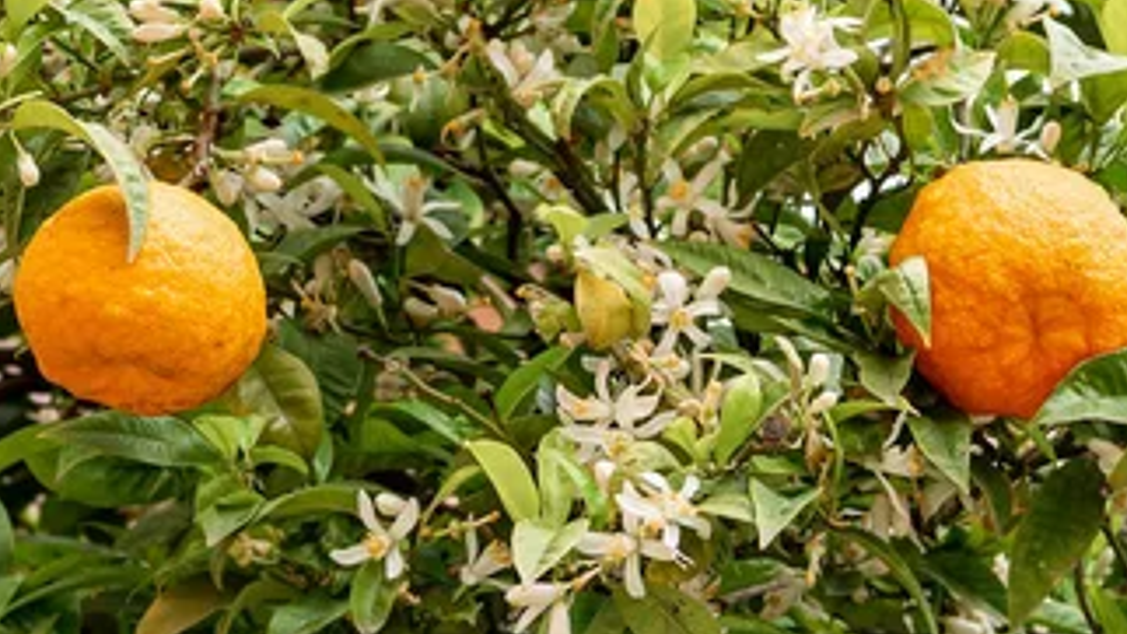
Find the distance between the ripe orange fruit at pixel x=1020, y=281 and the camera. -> 46.1 inches
